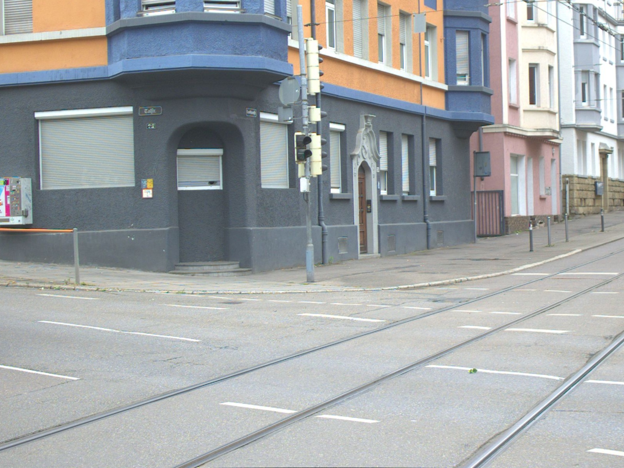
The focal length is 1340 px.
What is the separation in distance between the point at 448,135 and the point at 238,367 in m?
30.2

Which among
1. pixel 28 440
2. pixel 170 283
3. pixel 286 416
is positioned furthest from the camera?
pixel 170 283

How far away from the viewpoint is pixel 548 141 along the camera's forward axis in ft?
182

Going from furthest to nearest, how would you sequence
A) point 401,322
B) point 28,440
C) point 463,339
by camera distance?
1. point 401,322
2. point 463,339
3. point 28,440

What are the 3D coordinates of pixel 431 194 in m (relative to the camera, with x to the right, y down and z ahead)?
(3.61, -1.19, 40.35)

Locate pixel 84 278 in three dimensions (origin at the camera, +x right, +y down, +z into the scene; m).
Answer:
(-4.39, 0.86, 25.85)

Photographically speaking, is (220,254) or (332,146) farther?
(332,146)

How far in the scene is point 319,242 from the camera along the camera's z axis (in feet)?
89.3

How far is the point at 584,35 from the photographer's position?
6298 centimetres

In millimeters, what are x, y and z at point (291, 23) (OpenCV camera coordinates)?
(-438, -4420, 28322)

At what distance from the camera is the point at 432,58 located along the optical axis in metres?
40.7

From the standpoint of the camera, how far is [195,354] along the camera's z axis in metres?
13.8

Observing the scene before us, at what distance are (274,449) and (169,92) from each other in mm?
20015

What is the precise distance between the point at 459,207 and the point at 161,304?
24013mm

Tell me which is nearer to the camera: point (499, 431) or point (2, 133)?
point (499, 431)

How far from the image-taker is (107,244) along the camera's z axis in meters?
28.8

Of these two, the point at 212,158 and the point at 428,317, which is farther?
the point at 212,158

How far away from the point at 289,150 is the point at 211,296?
8.77 meters

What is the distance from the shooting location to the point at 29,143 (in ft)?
97.3

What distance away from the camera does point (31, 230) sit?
2535 centimetres

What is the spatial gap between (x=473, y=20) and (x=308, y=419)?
35.3 metres

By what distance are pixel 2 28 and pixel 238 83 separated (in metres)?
5.86

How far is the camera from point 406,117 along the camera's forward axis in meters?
38.4
